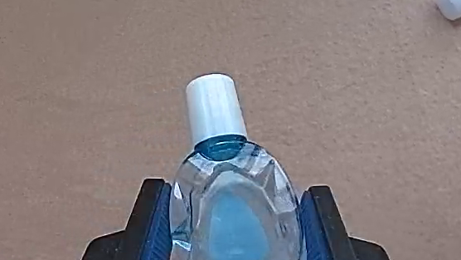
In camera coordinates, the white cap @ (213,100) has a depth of 12.3cm.
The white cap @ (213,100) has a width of 1.2cm.
